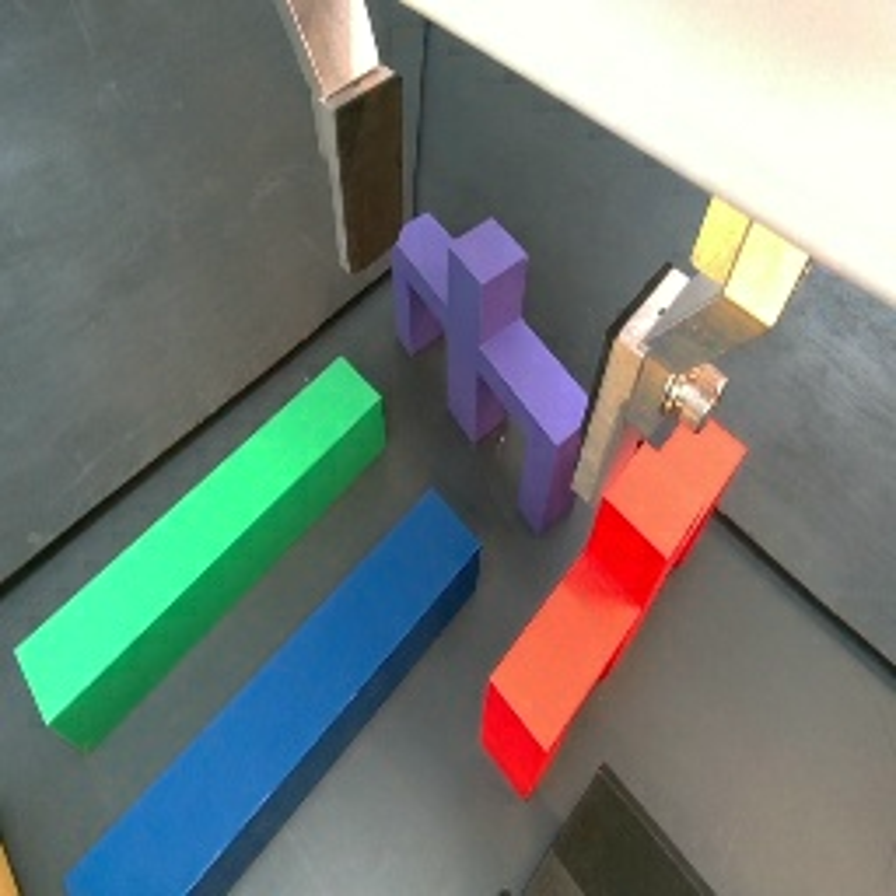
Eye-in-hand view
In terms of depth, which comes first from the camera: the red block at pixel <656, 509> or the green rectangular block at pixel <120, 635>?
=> the red block
